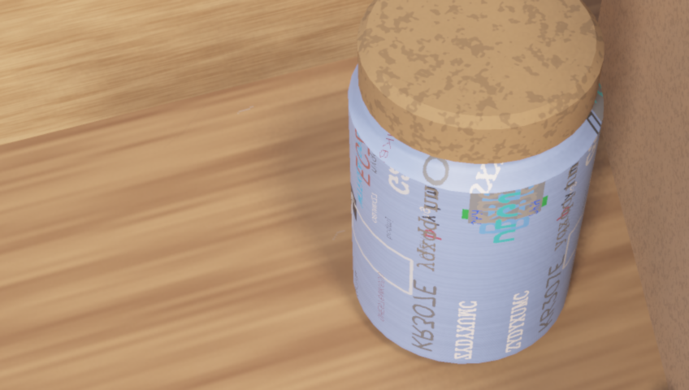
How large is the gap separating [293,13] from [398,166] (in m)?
0.606

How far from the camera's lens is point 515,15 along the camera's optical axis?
0.276 meters

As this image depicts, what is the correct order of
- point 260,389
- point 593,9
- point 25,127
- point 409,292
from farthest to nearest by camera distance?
point 25,127 → point 593,9 → point 260,389 → point 409,292

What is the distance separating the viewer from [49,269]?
0.353 metres

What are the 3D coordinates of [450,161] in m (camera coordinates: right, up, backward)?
(0.023, 0.007, -0.268)

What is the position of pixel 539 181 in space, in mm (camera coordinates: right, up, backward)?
(43, 3, -270)

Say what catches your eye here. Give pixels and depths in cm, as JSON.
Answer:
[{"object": "jar", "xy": [470, 168], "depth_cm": 26.8}]

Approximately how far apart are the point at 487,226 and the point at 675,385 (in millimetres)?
78

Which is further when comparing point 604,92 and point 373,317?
point 604,92

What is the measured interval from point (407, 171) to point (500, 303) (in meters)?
0.051

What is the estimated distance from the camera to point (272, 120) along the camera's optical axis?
0.389m

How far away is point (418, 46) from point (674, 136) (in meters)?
0.077

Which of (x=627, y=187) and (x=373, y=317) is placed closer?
(x=373, y=317)

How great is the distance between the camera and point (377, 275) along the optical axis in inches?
12.24

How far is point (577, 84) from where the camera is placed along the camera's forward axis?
0.261m

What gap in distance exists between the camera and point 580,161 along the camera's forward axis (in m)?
0.275

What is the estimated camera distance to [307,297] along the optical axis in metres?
0.344

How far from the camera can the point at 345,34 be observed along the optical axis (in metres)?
0.896
